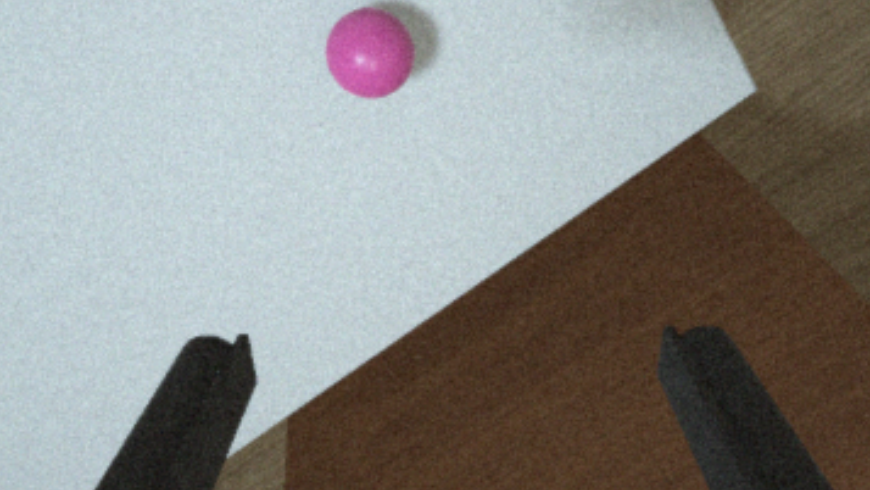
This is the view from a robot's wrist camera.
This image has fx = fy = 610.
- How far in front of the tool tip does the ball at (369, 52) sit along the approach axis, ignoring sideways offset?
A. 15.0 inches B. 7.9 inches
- B.
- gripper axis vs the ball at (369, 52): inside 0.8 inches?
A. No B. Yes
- A.
